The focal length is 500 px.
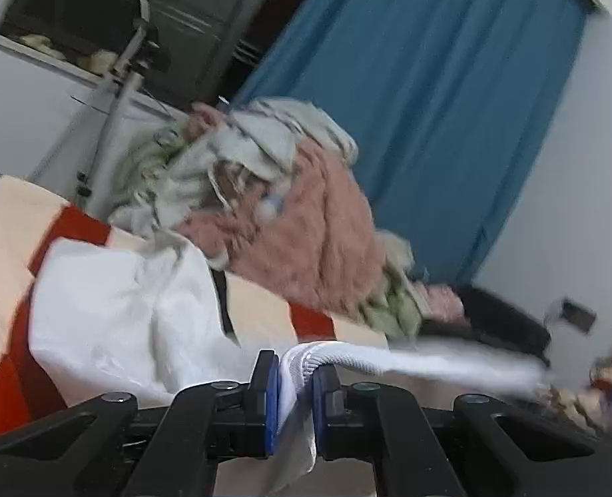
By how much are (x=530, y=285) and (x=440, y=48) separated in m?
1.104

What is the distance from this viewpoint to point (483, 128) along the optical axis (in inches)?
83.86

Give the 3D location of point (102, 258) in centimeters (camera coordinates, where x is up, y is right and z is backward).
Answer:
(-1.1, -23.6, -54.1)

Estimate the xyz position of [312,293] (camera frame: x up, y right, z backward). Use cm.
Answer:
(-12.7, 1.9, -139.9)

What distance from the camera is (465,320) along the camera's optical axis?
1932 mm

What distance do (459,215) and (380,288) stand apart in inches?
32.23

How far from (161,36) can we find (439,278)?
162.9cm

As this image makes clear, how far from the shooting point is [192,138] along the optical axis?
4.824 feet

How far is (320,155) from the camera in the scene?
1434mm

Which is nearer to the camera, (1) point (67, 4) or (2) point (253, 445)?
(2) point (253, 445)

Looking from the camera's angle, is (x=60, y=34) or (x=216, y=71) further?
(x=216, y=71)

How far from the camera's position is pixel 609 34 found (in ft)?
6.488

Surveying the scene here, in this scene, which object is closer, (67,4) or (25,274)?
(25,274)

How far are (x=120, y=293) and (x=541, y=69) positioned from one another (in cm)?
229.3

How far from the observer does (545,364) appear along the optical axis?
5.812 feet

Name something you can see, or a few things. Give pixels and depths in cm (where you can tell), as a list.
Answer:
- white garment (129,313)
- tripod (116,113): 136.5 cm

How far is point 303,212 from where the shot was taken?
4.447 feet

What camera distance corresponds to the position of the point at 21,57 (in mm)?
1471
